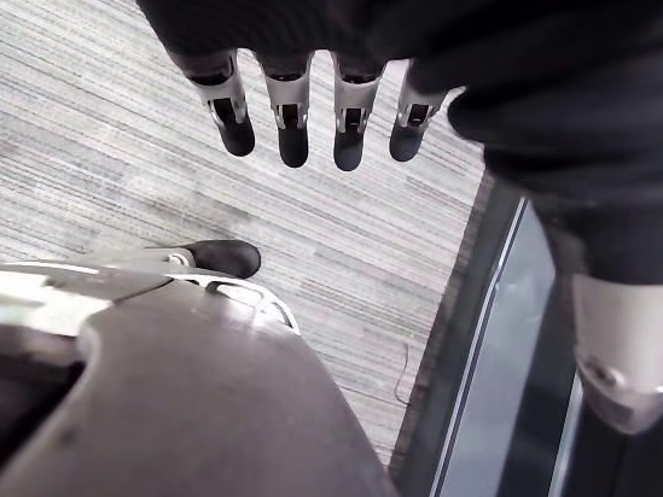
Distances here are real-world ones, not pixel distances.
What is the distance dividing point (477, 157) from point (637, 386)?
0.64 m

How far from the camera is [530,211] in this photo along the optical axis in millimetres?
531

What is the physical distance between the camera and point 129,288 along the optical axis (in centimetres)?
16.4

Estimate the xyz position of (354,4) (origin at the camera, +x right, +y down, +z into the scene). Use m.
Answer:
(0.004, -0.042, 0.063)

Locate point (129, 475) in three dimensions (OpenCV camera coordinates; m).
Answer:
(-0.033, 0.037, 0.061)

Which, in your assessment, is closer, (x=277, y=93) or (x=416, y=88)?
(x=416, y=88)

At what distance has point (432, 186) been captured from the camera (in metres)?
0.64

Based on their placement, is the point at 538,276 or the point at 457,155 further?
the point at 457,155

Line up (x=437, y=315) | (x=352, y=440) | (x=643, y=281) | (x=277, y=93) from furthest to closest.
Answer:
(x=437, y=315), (x=277, y=93), (x=352, y=440), (x=643, y=281)

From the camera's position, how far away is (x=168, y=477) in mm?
62

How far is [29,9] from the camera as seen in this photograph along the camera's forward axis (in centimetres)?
49.9

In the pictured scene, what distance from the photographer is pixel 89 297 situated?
0.14m

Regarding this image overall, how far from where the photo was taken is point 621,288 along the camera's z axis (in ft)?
0.23

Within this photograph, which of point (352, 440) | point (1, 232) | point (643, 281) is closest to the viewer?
point (643, 281)

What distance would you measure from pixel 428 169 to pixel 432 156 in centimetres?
2.5

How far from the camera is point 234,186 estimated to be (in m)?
0.56

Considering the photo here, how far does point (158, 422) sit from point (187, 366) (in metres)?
0.03

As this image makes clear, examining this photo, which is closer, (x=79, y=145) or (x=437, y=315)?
(x=79, y=145)

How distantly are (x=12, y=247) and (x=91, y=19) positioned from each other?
331 mm

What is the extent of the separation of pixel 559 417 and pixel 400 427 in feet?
0.77

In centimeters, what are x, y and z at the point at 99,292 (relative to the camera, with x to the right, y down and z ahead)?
(-9.2, 1.8, 14.8)

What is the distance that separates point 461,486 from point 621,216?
563 mm

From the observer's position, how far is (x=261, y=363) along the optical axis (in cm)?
12.4
